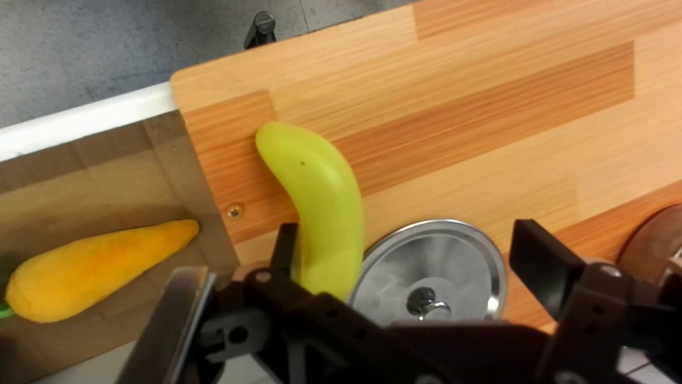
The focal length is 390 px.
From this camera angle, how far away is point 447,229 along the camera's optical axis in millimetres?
195

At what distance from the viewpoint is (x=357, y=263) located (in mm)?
168

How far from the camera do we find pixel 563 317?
9.0cm

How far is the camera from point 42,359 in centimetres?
27.1

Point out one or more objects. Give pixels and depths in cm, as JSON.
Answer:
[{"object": "round metal lid", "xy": [434, 261], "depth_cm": 20.1}]

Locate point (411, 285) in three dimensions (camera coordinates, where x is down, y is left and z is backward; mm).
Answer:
(48, -36, -202)

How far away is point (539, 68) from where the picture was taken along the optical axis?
0.19m

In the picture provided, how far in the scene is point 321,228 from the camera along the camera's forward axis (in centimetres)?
15.8

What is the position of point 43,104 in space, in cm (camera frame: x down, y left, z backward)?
(-13.6, 45.8, -60.1)

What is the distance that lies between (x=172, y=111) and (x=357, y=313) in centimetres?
12.0

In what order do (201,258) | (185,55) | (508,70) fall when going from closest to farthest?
1. (508,70)
2. (201,258)
3. (185,55)

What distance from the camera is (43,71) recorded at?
59.0 centimetres

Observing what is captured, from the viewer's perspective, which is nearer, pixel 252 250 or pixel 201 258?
pixel 252 250

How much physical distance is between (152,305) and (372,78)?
226 mm

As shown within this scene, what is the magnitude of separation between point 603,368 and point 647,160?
20.2 centimetres

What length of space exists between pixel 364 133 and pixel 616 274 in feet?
0.35

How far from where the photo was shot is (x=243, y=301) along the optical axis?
111 mm

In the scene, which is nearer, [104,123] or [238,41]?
[104,123]
